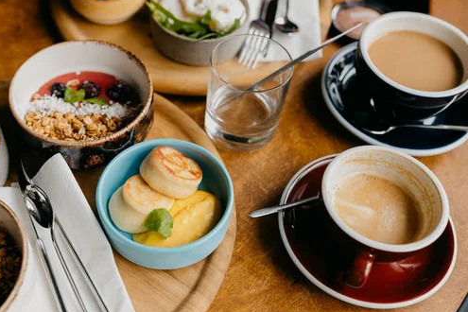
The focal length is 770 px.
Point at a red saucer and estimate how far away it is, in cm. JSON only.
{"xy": [336, 261], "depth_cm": 65.1}
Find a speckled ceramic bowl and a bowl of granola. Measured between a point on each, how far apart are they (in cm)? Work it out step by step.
Speckled ceramic bowl: pixel (76, 63), depth ≈ 78.0 cm
Bowl of granola: pixel (83, 101), depth ≈ 75.8 cm
Gap across the image ≈ 4.2 cm
Depth gap = 78.0 − 75.8 = 2.2 cm
Straight-line distance = √(gap across the image² + depth gap²) = √(4.2² + 2.2²) = 4.7 cm
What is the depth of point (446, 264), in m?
0.650
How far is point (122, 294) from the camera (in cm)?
63.7
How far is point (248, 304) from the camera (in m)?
0.662
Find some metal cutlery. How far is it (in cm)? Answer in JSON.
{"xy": [55, 287], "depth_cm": 63.4}
